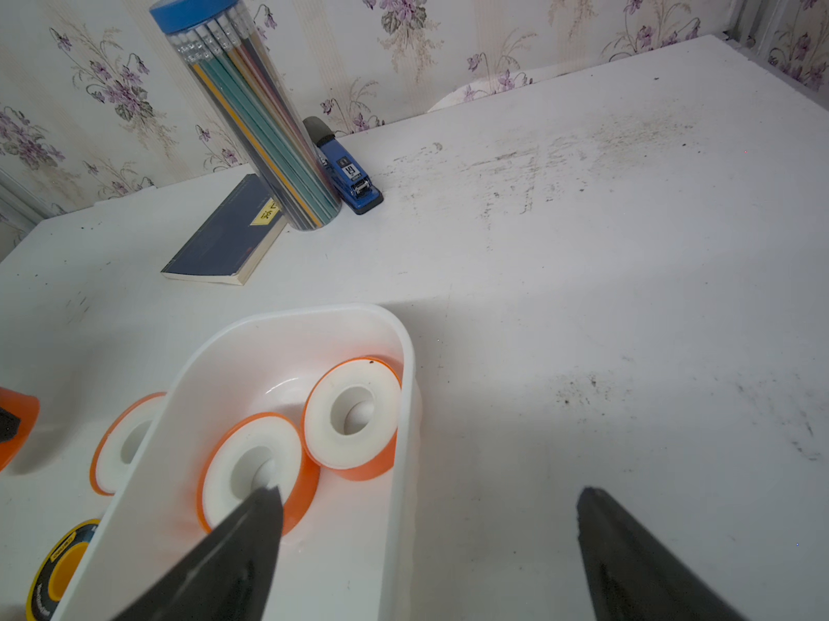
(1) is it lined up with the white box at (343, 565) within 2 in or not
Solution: nope
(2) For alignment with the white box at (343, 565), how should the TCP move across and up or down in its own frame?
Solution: 1.8 in to the left; 4.8 in down
